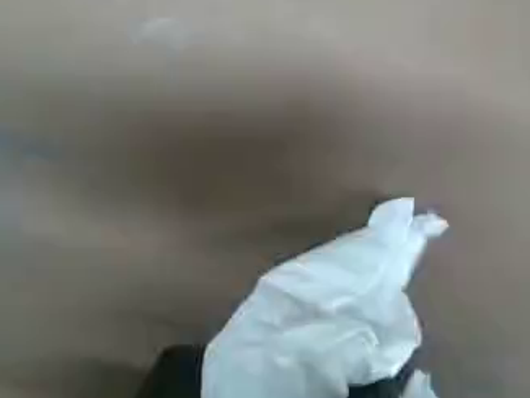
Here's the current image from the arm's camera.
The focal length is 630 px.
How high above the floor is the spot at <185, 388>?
5.0 centimeters
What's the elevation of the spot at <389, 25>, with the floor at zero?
0.0 centimeters
